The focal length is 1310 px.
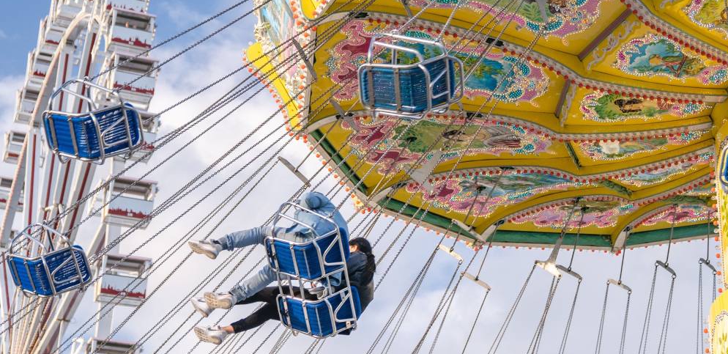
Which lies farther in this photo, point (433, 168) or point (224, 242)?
point (433, 168)

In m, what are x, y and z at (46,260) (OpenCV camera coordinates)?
(-2.70, 0.71, 11.45)

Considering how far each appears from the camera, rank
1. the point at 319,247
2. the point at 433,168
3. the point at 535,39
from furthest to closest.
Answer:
the point at 433,168 → the point at 535,39 → the point at 319,247

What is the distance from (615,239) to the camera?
16035 millimetres

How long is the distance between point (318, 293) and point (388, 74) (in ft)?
8.54

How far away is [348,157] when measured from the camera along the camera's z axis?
14328 mm

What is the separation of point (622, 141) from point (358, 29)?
10.5 ft

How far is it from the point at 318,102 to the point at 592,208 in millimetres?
4027

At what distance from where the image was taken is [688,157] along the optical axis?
1363cm

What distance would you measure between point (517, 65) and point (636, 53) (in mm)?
1205

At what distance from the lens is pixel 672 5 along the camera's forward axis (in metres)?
11.3

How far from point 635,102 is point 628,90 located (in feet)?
1.60

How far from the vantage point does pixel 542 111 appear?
13.4m

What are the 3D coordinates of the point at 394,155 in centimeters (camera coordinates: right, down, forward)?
(34, -24, 1448)

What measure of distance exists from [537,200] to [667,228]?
1.85 m

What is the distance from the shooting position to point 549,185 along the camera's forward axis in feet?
48.8

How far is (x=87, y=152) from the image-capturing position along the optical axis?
10.6 metres

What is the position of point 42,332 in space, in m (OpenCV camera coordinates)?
(-3.97, 1.92, 16.73)

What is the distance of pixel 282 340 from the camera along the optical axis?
1341 centimetres

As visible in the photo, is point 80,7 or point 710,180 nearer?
point 710,180

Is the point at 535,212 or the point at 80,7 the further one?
the point at 80,7

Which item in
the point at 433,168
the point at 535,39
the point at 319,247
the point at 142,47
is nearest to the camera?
the point at 319,247

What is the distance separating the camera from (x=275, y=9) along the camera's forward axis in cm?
1253
